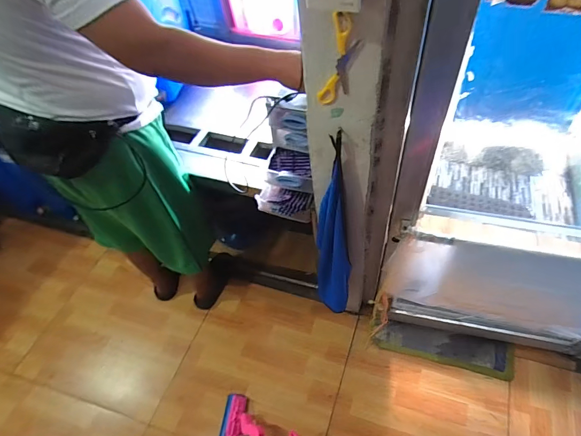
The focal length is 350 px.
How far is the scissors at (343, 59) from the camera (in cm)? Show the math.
Edge pixels: (346, 13), (328, 106)
Actual size across the line of sight ≈ 14.9 cm
Size in pixels = √((346 − 328)² + (106 − 13)²) = 95 px
Distance = focal length × actual size ÷ size in pixels = 350 × 14.9 ÷ 95 = 54.9 cm
